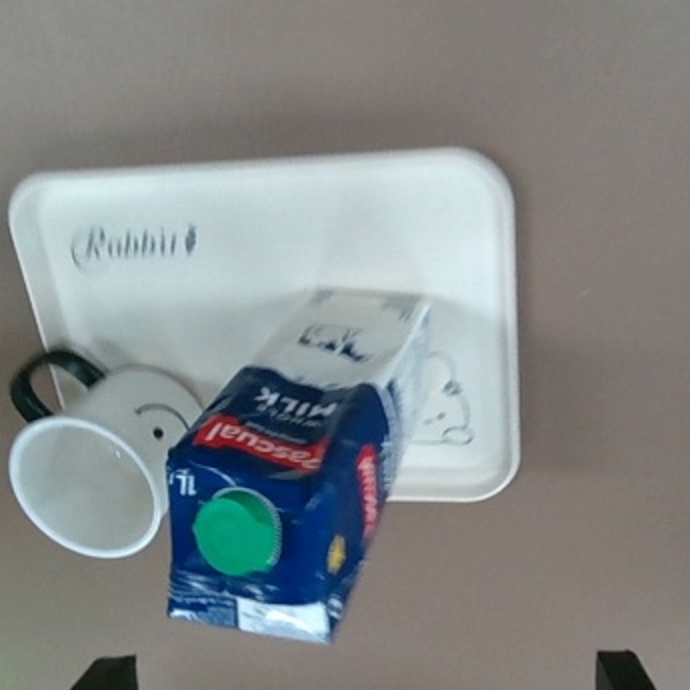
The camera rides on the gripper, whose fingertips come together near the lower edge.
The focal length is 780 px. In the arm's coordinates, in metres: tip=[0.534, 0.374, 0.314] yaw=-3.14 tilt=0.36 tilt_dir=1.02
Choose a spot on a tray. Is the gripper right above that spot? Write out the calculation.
Tray: pixel (167, 269)
Spot straight below the gripper: (500, 264)
Error right in the picture ≈ -0.208 m
Error up in the picture ≈ -0.011 m
Picture right, in the arm's axes = (cos(yaw), sin(yaw)) = (cos(-3.14), sin(-3.14)) = (-1.000, -0.002)
Picture up, in the arm's axes = (-sin(yaw), cos(yaw)) = (0.002, -1.000)
Move = error right × picture right + error up × picture up = -0.208 × (-1.000, -0.002) + (-0.011) × (0.002, -1.000) = (0.208, 0.011) m
Goal = tip + move = (0.534, 0.374) + (0.208, 0.011) = (0.742, 0.385) m
Distance to move = √(0.208² + 0.011²) = 0.208 m
Lined up (within 0.02 m)? 0.208 ≥ 0.02, so no
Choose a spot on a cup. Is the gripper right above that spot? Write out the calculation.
Cup: pixel (87, 465)
Spot straight below the gripper: (500, 264)
Error right in the picture ≈ -0.251 m
Error up in the picture ≈ -0.125 m
Picture right, in the arm's axes = (cos(yaw), sin(yaw)) = (cos(-3.14), sin(-3.14)) = (-1.000, -0.002)
Picture up, in the arm's axes = (-sin(yaw), cos(yaw)) = (0.002, -1.000)
Move = error right × picture right + error up × picture up = -0.251 × (-1.000, -0.002) + (-0.125) × (0.002, -1.000) = (0.251, 0.126) m
Goal = tip + move = (0.534, 0.374) + (0.251, 0.126) = (0.785, 0.500) m
Distance to move = √(0.251² + 0.126²) = 0.281 m
Lined up (within 0.02 m)? 0.281 ≥ 0.02, so no
